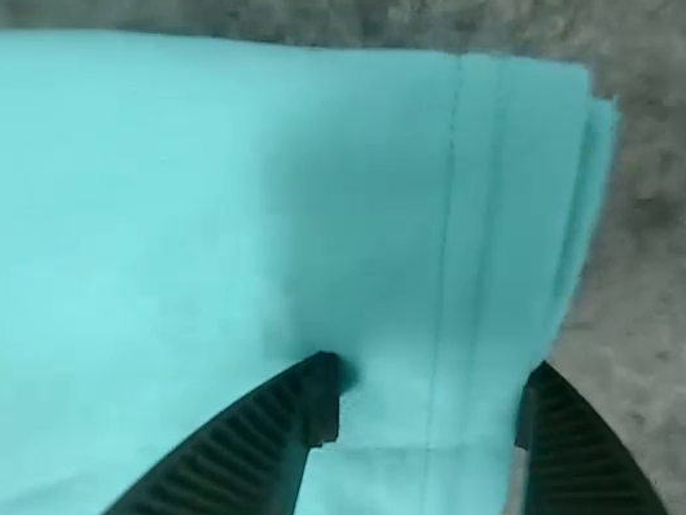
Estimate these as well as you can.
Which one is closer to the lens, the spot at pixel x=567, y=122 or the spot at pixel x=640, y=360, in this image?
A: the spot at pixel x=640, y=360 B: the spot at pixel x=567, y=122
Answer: B: the spot at pixel x=567, y=122
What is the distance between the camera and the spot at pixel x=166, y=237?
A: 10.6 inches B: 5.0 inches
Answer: B: 5.0 inches
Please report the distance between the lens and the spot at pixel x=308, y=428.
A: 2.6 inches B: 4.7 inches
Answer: B: 4.7 inches
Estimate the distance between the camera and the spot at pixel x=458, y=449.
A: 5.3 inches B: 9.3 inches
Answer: A: 5.3 inches
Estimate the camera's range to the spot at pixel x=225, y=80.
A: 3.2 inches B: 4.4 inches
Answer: B: 4.4 inches
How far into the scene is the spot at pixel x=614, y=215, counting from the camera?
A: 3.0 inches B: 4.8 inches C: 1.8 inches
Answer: B: 4.8 inches
